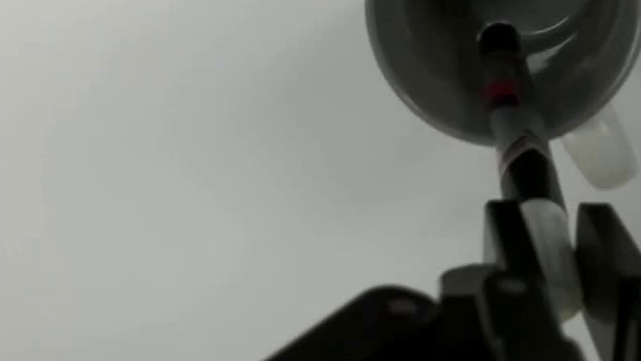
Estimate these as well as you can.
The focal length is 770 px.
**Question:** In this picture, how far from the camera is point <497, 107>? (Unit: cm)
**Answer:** 22.0

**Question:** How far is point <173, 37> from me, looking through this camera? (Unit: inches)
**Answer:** 16.1

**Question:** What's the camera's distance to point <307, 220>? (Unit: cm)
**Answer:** 42.7

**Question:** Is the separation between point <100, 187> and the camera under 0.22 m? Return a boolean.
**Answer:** false

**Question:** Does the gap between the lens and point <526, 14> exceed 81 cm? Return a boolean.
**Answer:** false

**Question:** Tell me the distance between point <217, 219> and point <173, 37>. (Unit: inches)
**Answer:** 4.1

